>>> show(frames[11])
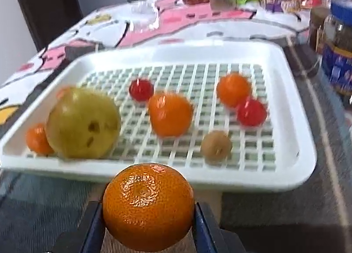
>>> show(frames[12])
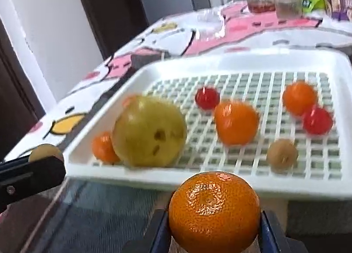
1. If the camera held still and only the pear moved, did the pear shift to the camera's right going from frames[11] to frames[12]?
yes
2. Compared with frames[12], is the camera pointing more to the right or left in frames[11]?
right
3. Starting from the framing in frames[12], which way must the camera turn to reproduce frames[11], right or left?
right
